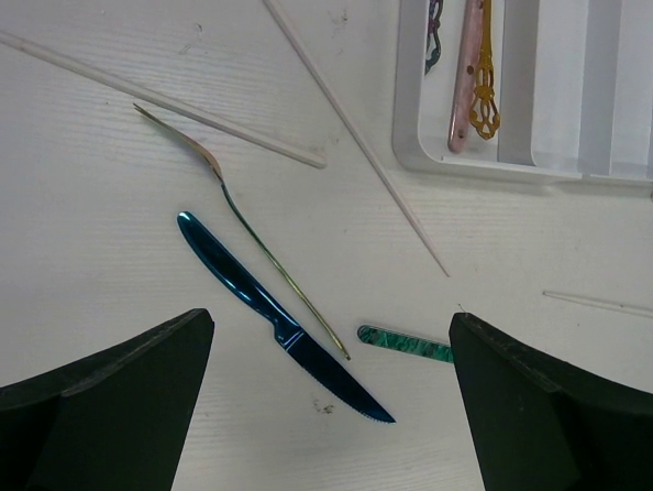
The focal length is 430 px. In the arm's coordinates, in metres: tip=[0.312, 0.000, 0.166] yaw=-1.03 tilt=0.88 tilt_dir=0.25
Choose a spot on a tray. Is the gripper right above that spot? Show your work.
Tray: at (409, 132)
Spot straight below the gripper: (268, 284)
Error right in the image ~ 0.089 m
Error up in the image ~ 0.102 m
Image right, in the arm's axes = (cos(yaw), sin(yaw)) = (cos(-1.03), sin(-1.03)) = (0.515, -0.857)
Image up, in the arm's axes = (-sin(yaw), cos(yaw)) = (0.857, 0.515)
Move = error right * image right + error up * image up = 0.089 * (0.515, -0.857) + 0.102 * (0.857, 0.515) = (0.133, -0.024) m
Goal = tip + move = (0.312, 0.000) + (0.133, -0.024) = (0.445, -0.024) m
Length of the move = sqrt(0.133**2 + (-0.024)**2) = 0.135 m
Lined up (within 0.02 m)? 0.135 >= 0.02, so no
